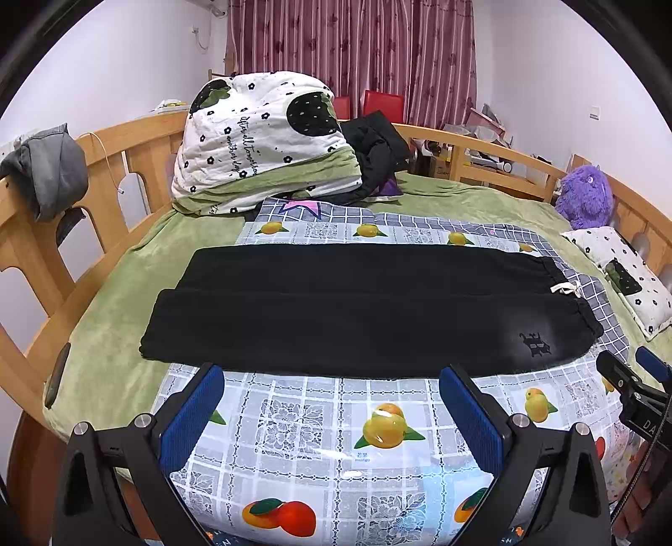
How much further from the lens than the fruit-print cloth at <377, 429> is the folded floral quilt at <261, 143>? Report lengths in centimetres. roughly 36.9 cm
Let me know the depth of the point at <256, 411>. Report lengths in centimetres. roughly 29.1 cm
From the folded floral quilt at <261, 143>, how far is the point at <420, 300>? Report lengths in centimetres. roughly 61.9 cm
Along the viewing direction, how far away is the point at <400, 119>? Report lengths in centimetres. roughly 182.4 cm
